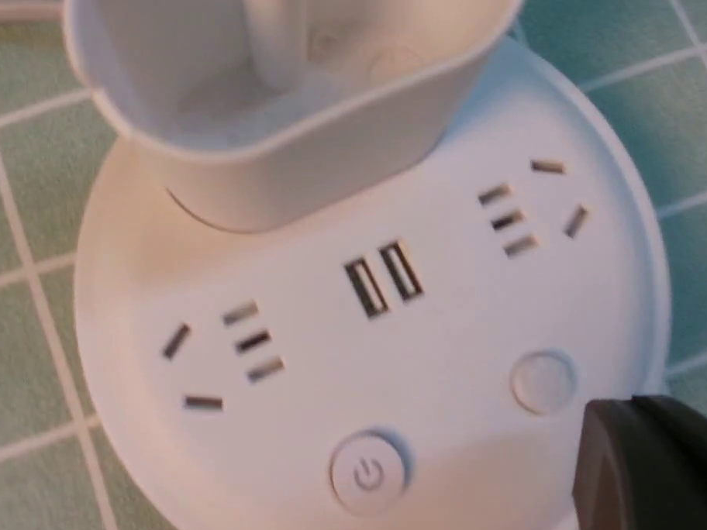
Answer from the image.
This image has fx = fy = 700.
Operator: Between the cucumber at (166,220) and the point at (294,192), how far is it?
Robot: No cucumber in this image.
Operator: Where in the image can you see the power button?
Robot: (368,473)
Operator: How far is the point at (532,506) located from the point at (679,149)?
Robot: 11.0 centimetres.
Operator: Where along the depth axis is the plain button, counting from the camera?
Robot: 15.1 centimetres.
